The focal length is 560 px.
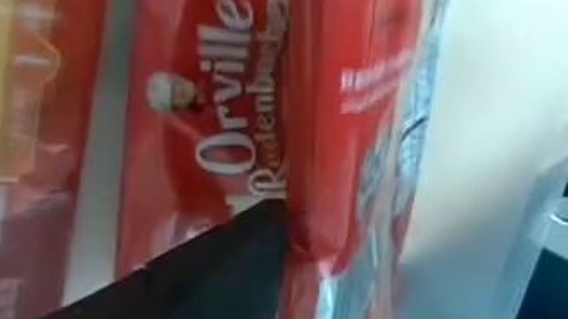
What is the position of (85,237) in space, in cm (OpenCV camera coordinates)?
(-5.5, 2.2, 17.4)

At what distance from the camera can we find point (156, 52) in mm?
151

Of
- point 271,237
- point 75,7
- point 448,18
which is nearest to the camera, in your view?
point 271,237

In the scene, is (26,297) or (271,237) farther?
(26,297)

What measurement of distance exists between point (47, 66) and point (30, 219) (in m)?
0.042

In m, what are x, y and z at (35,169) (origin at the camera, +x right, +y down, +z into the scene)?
(-0.063, 0.002, 0.160)

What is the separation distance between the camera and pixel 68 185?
0.166m

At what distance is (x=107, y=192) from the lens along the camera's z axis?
172 millimetres

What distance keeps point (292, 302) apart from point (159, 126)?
0.063 metres

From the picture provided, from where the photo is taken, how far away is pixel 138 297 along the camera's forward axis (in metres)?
0.076

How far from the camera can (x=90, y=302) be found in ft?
0.252

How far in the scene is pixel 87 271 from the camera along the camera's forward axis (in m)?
0.178

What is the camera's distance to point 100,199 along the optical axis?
172 millimetres

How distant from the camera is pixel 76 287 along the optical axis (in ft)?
0.585

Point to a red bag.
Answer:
[353,69]

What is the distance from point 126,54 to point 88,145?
27 millimetres

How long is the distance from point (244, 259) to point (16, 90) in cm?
8.8

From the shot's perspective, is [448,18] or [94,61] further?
[448,18]
